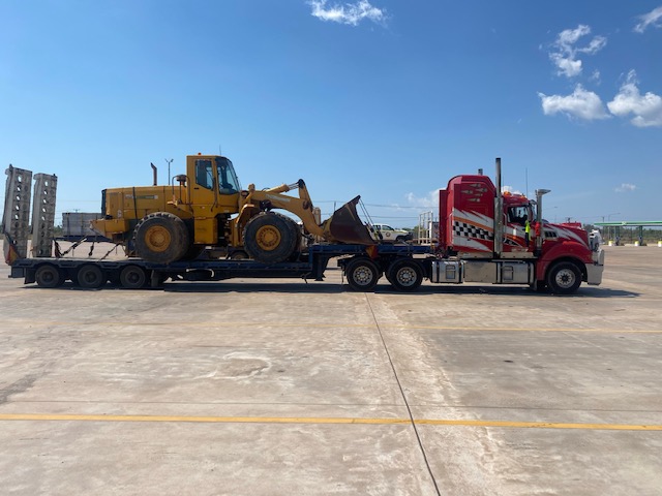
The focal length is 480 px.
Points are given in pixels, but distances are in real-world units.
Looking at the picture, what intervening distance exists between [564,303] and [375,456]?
10567 mm

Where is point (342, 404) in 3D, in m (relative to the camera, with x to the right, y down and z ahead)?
(0.13, 1.65, 5.04)

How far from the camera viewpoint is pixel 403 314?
420 inches

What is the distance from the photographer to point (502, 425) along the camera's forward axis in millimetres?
4508

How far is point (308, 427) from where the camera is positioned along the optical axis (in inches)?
175

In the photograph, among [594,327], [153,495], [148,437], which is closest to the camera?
[153,495]

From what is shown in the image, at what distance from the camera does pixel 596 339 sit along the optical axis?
825 cm

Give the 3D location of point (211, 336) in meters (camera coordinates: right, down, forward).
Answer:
(-2.06, 1.52, 8.23)

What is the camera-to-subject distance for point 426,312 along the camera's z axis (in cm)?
1098

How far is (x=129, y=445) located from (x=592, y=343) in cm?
718

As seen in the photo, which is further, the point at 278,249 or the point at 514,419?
the point at 278,249

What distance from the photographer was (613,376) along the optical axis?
6.06 metres

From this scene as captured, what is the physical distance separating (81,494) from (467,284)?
1544cm

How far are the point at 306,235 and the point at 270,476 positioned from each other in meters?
12.3

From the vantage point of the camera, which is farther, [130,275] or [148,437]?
[130,275]

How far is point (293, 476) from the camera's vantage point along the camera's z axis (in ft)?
11.7

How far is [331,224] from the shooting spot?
48.7 feet

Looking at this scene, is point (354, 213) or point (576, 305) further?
point (354, 213)

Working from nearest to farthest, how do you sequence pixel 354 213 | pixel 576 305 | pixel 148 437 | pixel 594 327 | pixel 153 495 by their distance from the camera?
pixel 153 495
pixel 148 437
pixel 594 327
pixel 576 305
pixel 354 213

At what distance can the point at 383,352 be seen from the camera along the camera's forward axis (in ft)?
23.6

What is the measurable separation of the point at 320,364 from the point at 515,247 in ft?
32.8

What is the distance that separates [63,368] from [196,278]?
8767 mm

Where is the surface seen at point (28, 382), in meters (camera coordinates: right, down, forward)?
(-3.59, 1.60, 5.67)
